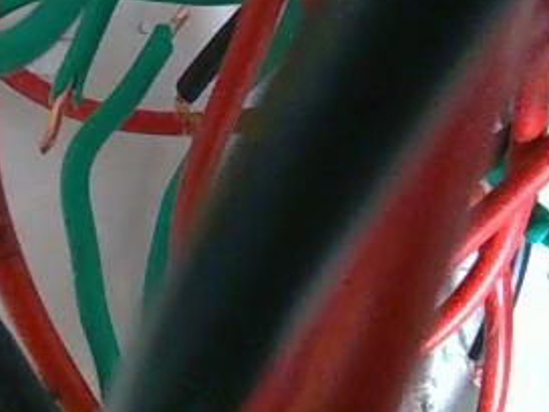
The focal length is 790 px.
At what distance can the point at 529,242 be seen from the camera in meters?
0.127

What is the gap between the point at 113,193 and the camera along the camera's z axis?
0.355 ft

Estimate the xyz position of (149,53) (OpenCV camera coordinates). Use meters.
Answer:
(-0.018, -0.022, 0.113)

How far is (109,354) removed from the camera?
10.3 cm

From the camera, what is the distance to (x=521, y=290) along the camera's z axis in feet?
0.414

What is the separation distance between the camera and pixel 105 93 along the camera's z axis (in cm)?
11.0

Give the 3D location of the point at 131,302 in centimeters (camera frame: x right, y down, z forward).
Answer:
(-1.9, 1.3, 10.7)

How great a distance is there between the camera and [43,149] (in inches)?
4.15

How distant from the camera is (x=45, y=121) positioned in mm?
107

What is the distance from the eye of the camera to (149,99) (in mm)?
112

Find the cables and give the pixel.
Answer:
[105,99]
